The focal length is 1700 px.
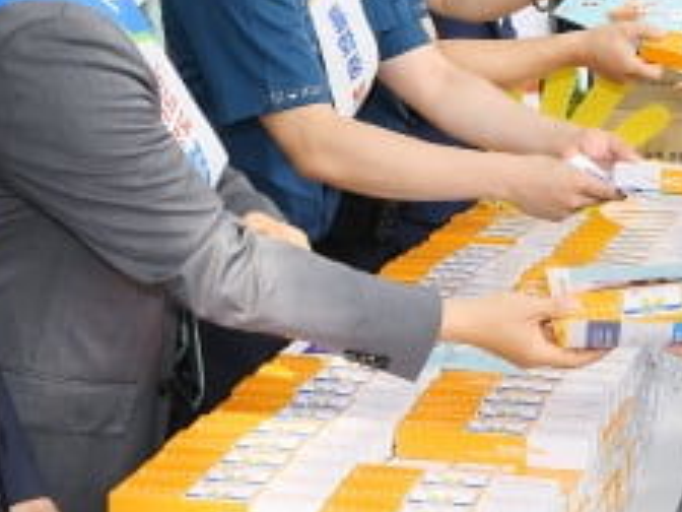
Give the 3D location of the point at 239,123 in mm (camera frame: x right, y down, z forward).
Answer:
(-159, -208, 2678)

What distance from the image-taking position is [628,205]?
2986 millimetres

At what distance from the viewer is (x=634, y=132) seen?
3326 mm

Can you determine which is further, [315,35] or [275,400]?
[315,35]

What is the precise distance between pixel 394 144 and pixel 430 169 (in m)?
0.08

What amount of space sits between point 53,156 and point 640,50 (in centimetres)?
163

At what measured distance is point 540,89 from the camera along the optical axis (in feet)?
13.2

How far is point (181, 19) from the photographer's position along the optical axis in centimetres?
257

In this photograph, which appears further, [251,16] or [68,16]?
[251,16]

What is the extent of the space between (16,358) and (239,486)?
0.43 meters

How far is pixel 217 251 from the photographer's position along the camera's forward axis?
200 centimetres

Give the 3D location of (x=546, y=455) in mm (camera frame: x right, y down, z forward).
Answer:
(214, 208, 1778)

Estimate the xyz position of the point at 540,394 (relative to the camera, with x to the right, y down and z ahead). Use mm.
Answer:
(229, 159, 1957)

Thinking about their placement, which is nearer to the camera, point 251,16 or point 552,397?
point 552,397

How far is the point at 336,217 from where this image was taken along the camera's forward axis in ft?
9.74

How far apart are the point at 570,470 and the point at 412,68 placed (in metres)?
1.58

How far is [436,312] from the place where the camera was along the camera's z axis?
2025mm

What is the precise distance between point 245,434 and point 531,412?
316mm

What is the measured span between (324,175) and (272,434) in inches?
31.7

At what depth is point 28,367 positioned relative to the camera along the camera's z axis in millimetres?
2047

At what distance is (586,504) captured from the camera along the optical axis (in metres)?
1.79
